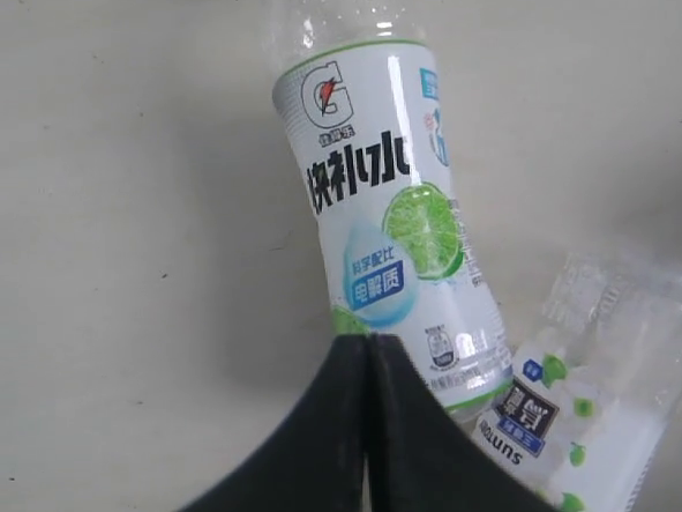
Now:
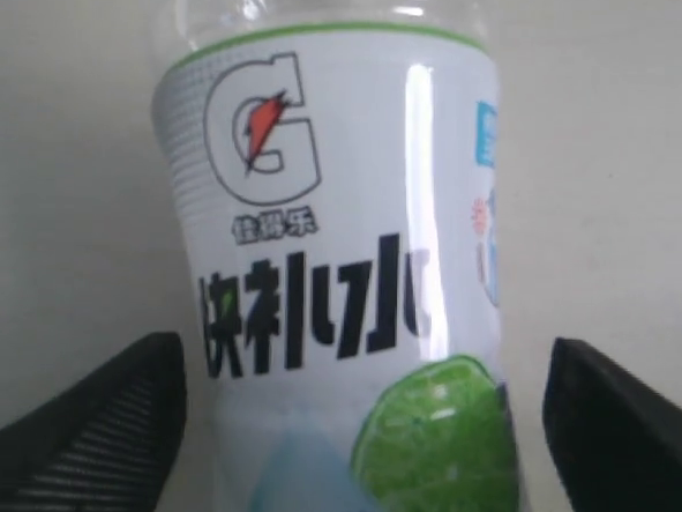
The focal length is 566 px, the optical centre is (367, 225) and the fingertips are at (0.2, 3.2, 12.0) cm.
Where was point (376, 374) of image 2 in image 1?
[388, 191]
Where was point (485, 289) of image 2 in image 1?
[436, 155]
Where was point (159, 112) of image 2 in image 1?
[277, 98]
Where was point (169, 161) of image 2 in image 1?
[284, 119]
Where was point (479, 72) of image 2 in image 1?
[421, 55]
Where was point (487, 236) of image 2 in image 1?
[435, 131]
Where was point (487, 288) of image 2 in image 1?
[437, 155]
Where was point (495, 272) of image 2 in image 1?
[443, 149]
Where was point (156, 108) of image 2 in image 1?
[275, 97]
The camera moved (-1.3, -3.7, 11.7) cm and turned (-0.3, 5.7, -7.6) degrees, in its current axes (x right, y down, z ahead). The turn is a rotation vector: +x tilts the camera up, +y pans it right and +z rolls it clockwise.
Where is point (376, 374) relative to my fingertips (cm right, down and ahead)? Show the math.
Match in image 1: (388, 191)
Lens distortion: small
With the camera's turn undone = (388, 191) rotated by (0.3, -5.7, 7.6) degrees = (336, 187)
Parallax in y = 187 - 374 = -187 px
Pixels from centre = 187 - 225 = -38 px
Depth = (focal length * move down - pixels from centre * move ahead) / parallax = (566 * (-3.7) - (-38) * 11.7) / (-187) = (-2094.2 - (-444.6)) / (-187) = -1649.6 / (-187) = 8.8 cm
Right of the camera = (x - centre x) * depth / focal length = (376 - 367) * 8.8 / 566 = 0.1 cm
Down from the camera = (y - centre y) * depth / focal length = (374 - 225) * 8.8 / 566 = 2.3 cm
Offset = (right, down, depth) - fingertips = (0.1, 2.3, 8.8) - (0.2, 3.2, 12.0) = (-0.1, -0.9, -3.2) cm
Between the fingers? no
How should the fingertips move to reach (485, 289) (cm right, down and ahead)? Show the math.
Match in image 1: (436, 155)
Lens distortion: small
With the camera's turn undone = (436, 155) rotated by (0.3, -5.7, 7.6) degrees = (388, 159)
Parallax in y = 159 - 289 = -130 px
Pixels from centre = 159 - 225 = -66 px
Depth = (focal length * move down - pixels from centre * move ahead) / parallax = (566 * (-3.7) - (-66) * 11.7) / (-130) = (-2094.2 - (-772.2)) / (-130) = -1322 / (-130) = 10.2 cm
Right of the camera = (x - centre x) * depth / focal length = (485 - 367) * 10.2 / 566 = 2.1 cm
Down from the camera = (y - centre y) * depth / focal length = (289 - 225) * 10.2 / 566 = 1.2 cm
Offset = (right, down, depth) - fingertips = (2.1, 1.2, 10.2) - (0.2, 3.2, 12.0) = (1.9, -2.0, -1.8) cm
Between the fingers? no
